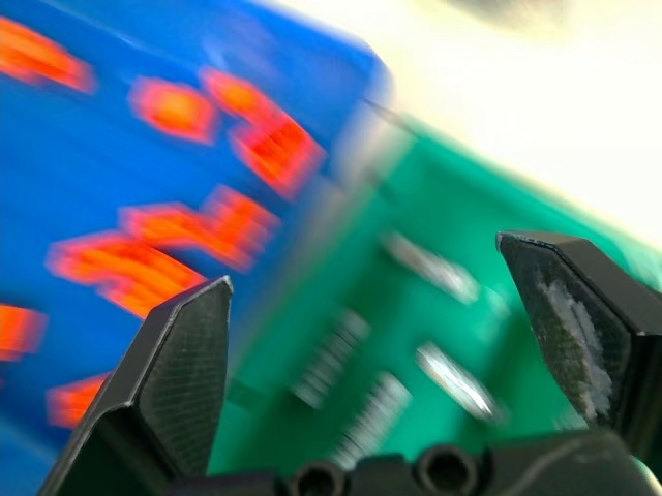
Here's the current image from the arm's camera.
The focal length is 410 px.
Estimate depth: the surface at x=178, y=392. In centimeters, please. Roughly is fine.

7 cm.

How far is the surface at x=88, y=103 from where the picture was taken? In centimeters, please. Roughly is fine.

23 cm.

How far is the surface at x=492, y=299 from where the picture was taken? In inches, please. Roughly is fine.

8 in.

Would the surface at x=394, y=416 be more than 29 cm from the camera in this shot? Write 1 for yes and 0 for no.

0

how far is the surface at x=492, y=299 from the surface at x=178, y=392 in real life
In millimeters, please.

177 mm.

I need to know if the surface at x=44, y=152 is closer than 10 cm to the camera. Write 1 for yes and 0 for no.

0

